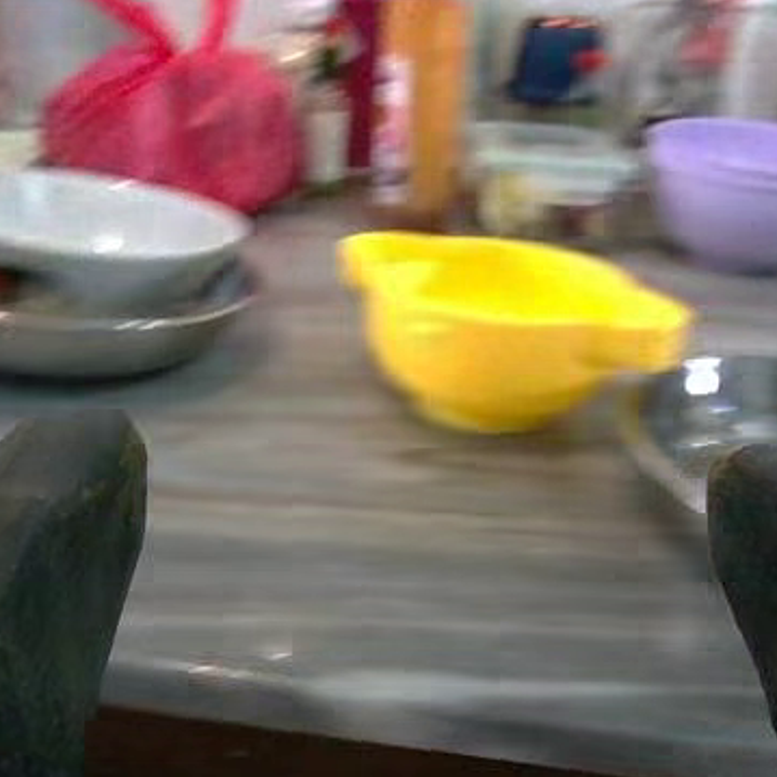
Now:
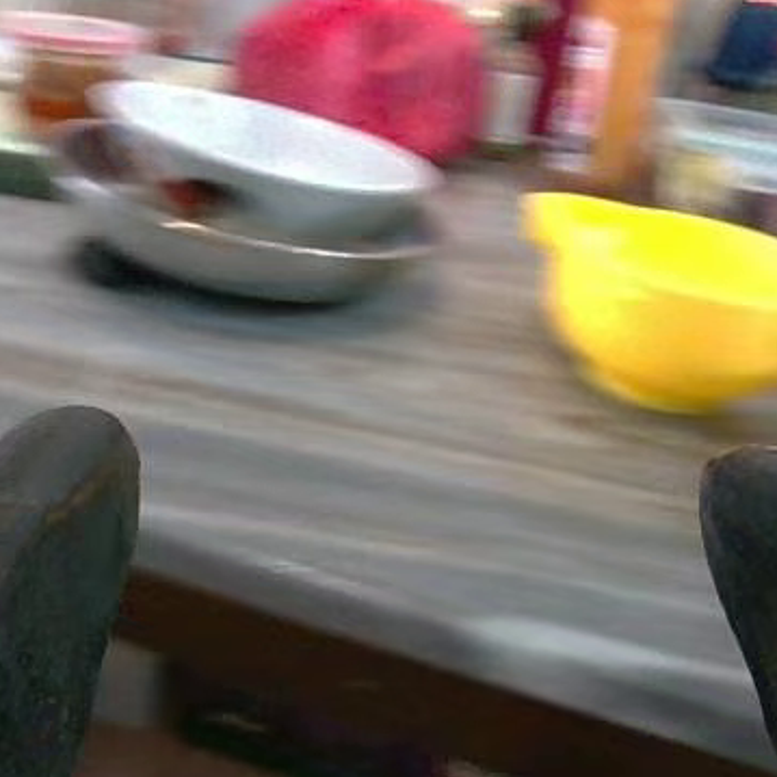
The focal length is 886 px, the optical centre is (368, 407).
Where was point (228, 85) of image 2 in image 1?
[39, 154]
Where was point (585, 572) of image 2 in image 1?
[426, 610]
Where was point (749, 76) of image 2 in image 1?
[552, 93]
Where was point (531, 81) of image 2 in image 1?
[346, 117]
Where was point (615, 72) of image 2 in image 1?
[420, 105]
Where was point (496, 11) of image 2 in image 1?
[306, 53]
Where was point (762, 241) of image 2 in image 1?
[560, 258]
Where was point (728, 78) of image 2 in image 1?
[532, 97]
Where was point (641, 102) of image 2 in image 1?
[451, 129]
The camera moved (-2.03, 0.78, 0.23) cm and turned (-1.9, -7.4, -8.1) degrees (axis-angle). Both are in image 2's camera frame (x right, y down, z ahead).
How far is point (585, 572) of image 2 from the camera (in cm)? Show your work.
Same point in image 1: (426, 610)
Lens distortion: small
Corrected for the turn = (426, 610) rotated by (1.9, 7.4, 8.1) degrees = (514, 596)
Disparity in x = 514 - 585 = -71 px
Pixels from centre = 514 - 368 = 146 px
Depth = (focal length · move right - pixels from centre · move ahead) / disparity = (886 · (-2.03) - 146 · 0.23) / (-71) = (-1798.58 - 33.58) / (-71) = -1832.16 / (-71) = 25.8 cm
